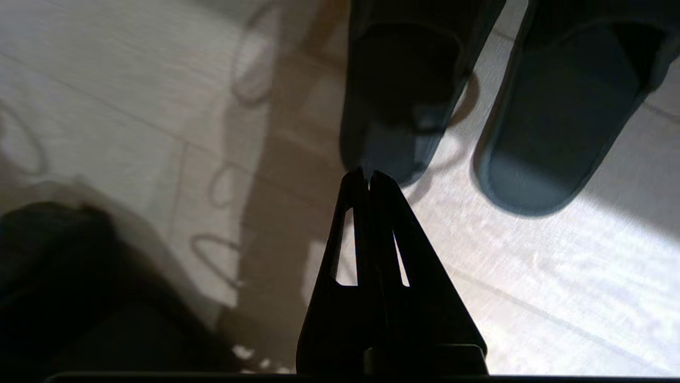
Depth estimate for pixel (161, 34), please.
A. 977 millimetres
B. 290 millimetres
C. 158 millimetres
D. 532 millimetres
B. 290 millimetres
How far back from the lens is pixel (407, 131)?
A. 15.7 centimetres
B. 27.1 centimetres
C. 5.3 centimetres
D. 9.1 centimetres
B. 27.1 centimetres
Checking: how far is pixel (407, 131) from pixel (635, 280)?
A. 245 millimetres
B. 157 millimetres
A. 245 millimetres
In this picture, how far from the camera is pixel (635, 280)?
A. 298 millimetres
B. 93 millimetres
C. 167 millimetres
A. 298 millimetres
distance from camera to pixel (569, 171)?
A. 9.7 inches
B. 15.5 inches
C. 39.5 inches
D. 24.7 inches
A. 9.7 inches
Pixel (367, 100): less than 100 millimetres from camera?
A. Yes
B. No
B. No
